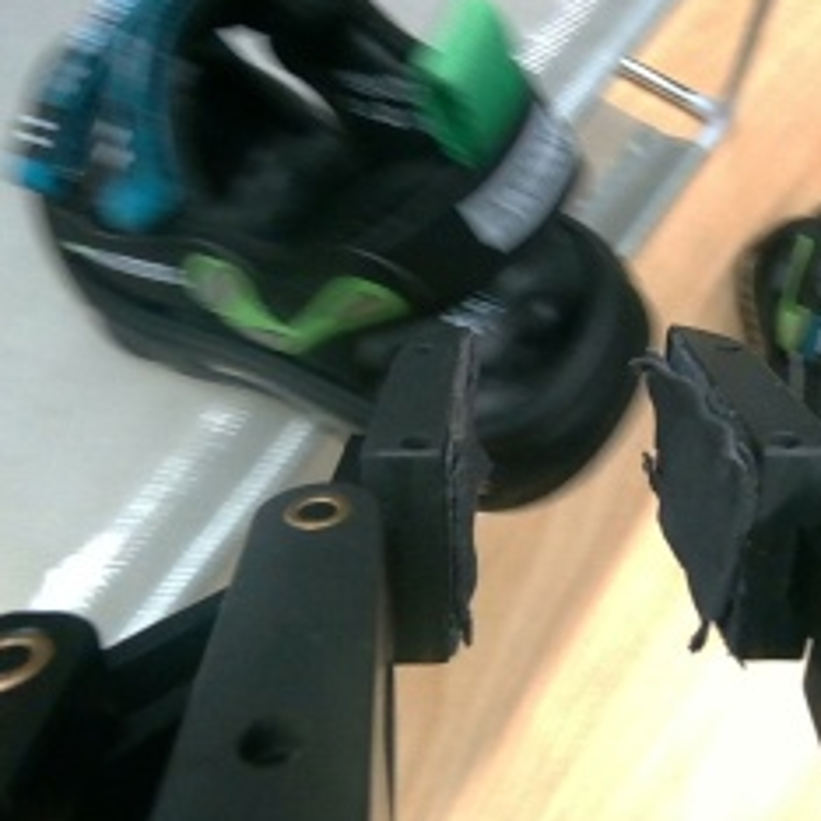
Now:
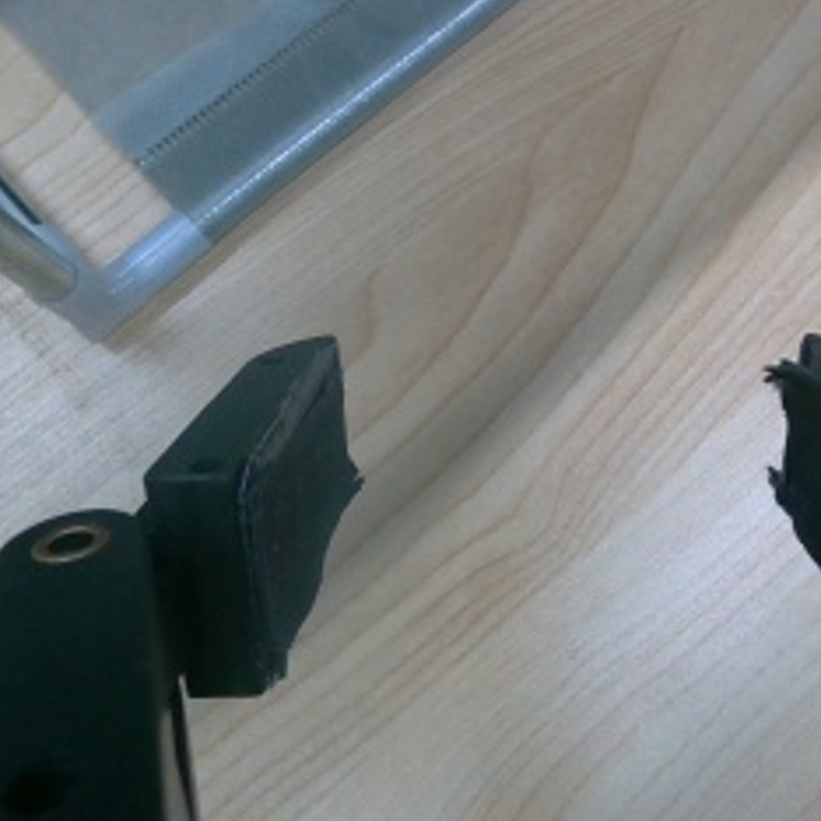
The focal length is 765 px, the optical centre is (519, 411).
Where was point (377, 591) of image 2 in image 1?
out of view
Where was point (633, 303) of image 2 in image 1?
[459, 787]
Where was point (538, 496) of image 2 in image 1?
out of view
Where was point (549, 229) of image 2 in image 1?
[405, 753]
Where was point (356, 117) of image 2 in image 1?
hidden
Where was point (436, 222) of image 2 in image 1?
hidden
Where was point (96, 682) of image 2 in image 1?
on the gripper
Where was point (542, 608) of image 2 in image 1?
out of view
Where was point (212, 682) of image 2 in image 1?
on the gripper
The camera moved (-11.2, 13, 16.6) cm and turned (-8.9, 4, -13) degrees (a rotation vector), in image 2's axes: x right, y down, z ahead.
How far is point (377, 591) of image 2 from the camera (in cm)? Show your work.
Match in image 1: out of view, so can't triangulate
Depth by eye ≈ 17.7 cm
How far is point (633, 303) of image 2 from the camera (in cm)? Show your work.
Match in image 1: (459, 787)
Lens distortion: small
Without the rotation = (459, 787) rotated by (8.9, -4, 13) degrees = (344, 626)
Disparity in y = 626 - 303 = 323 px
Pixels from centre = 626 - 411 = 215 px
Depth = (focal length * move down - pixels from centre * move ahead) / disparity = (765 * 13 - 215 * 16.6) / 323 = (9945 - 3569) / 323 = 6376 / 323 = 19.7 cm
